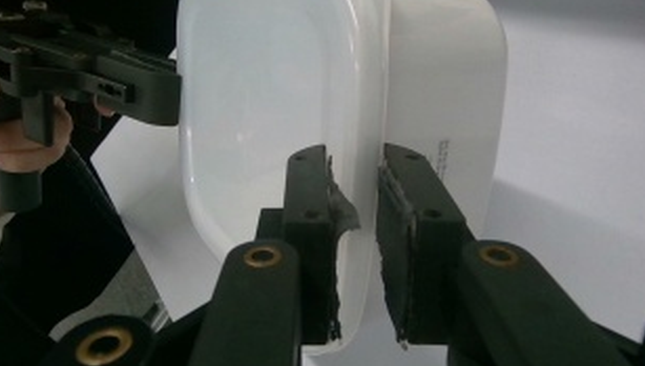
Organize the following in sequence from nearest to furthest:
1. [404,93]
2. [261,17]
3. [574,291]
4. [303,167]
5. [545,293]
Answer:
[545,293] → [303,167] → [404,93] → [261,17] → [574,291]

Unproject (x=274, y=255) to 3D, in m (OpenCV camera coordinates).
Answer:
(-0.008, 0.011, 0.071)

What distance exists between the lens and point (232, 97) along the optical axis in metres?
0.18

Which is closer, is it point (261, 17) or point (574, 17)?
point (261, 17)

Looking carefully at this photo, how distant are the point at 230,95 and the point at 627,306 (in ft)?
0.54

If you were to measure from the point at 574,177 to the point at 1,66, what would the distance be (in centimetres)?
25.3

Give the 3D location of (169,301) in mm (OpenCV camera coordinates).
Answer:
(-108, 83, 321)

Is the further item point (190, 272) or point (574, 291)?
point (190, 272)

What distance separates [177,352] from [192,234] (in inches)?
11.35

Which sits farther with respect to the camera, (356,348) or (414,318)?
(356,348)

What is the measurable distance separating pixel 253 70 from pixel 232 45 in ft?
0.05

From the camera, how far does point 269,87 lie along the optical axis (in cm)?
15.6

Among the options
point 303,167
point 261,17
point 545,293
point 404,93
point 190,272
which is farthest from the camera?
point 190,272

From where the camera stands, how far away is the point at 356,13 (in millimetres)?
97

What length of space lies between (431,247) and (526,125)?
0.16m

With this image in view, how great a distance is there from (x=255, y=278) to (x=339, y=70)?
5.8 cm

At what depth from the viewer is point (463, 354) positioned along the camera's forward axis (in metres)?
0.07

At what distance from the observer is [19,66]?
190mm

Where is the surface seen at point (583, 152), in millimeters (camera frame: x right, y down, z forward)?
(110, -13, 194)

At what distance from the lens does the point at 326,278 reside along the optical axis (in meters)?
0.08

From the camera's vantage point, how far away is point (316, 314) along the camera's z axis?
0.253ft

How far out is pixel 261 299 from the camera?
0.201 feet

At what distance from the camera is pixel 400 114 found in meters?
0.12
